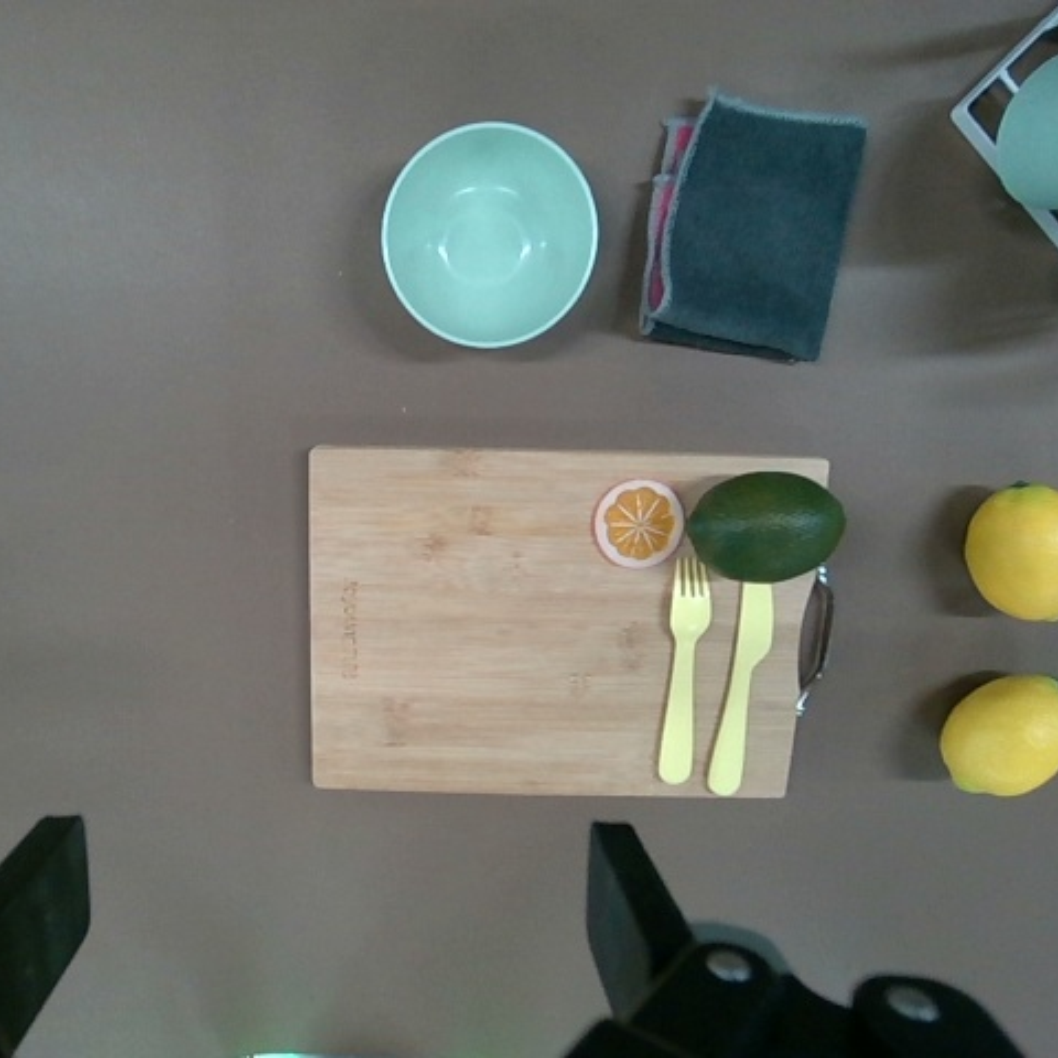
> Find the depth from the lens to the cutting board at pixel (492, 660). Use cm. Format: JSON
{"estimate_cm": 57}
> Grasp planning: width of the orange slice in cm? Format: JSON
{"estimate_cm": 6}
